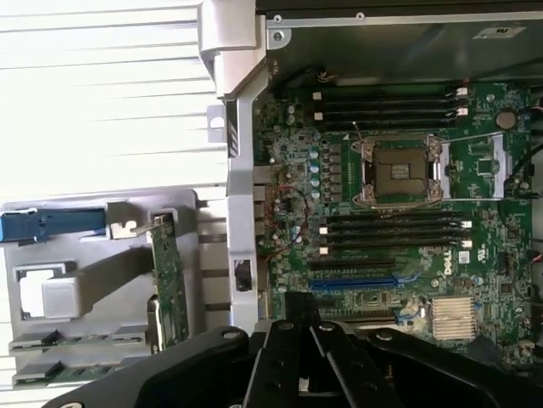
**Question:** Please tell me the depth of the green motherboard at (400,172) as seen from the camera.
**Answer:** About 0.354 m.

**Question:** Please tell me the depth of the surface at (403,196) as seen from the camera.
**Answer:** About 0.357 m.

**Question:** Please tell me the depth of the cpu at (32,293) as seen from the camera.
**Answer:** About 0.351 m.

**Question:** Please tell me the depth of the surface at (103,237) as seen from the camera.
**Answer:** About 0.339 m.

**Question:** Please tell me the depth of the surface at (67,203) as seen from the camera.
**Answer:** About 0.368 m.

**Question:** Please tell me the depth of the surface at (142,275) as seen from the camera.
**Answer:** About 0.365 m.

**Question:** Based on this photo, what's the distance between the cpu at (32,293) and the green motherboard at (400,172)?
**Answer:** About 0.412 m.

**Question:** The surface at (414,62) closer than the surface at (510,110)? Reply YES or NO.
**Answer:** YES.

